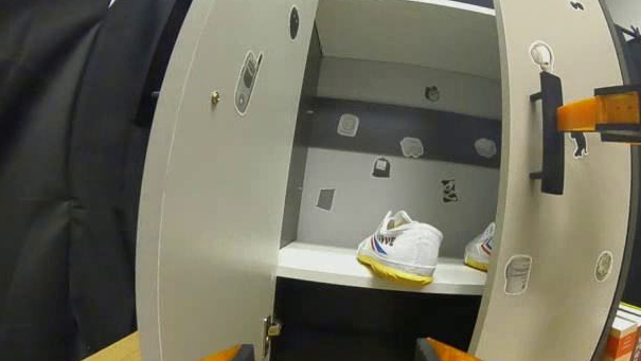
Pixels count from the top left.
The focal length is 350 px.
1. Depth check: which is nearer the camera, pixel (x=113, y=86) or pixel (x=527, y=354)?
Pixel (x=527, y=354)
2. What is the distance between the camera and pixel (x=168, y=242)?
15.6 cm
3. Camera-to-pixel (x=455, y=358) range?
11.4 cm
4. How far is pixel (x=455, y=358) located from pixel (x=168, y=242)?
14.6 cm
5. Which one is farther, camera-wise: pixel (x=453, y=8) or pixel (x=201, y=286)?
Pixel (x=453, y=8)
